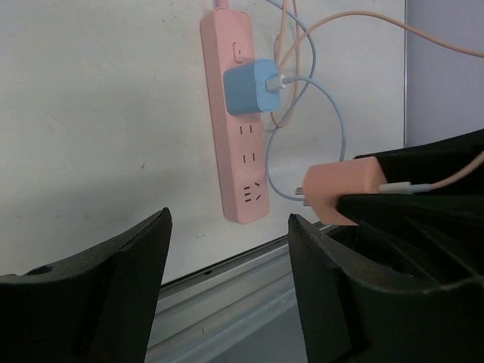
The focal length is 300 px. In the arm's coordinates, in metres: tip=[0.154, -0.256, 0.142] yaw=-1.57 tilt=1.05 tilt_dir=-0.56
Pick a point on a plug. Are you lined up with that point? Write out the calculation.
Plug: at (247, 96)
Going straight down, the gripper lands at: (127, 196)
Offset right in the image: about 0.077 m
Offset up in the image: about 0.084 m
Image right, in the arm's axes = (cos(yaw), sin(yaw)) = (cos(-1.57), sin(-1.57)) = (0.001, -1.000)
Image up, in the arm's axes = (-sin(yaw), cos(yaw)) = (1.000, 0.001)
Move = offset right * image right + offset up * image up = 0.077 * (0.001, -1.000) + 0.084 * (1.000, 0.001) = (0.084, -0.077) m
Goal = tip + move = (0.154, -0.256) + (0.084, -0.077) = (0.238, -0.333) m
Length of the move = sqrt(0.084^2 + (-0.077)^2) = 0.114 m
Lined up (within 0.02 m)? 0.114 >= 0.02, so no
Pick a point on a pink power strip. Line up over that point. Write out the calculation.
Pink power strip: at (225, 29)
Going straight down, the gripper lands at: (127, 196)
Offset right in the image: about 0.076 m
Offset up in the image: about 0.148 m
Image right, in the arm's axes = (cos(yaw), sin(yaw)) = (cos(-1.57), sin(-1.57)) = (0.001, -1.000)
Image up, in the arm's axes = (-sin(yaw), cos(yaw)) = (1.000, 0.001)
Move = offset right * image right + offset up * image up = 0.076 * (0.001, -1.000) + 0.148 * (1.000, 0.001) = (0.148, -0.076) m
Goal = tip + move = (0.154, -0.256) + (0.148, -0.076) = (0.302, -0.332) m
Length of the move = sqrt(0.148^2 + (-0.076)^2) = 0.166 m
Lined up before moving (within 0.02 m)? 0.166 >= 0.02, so no
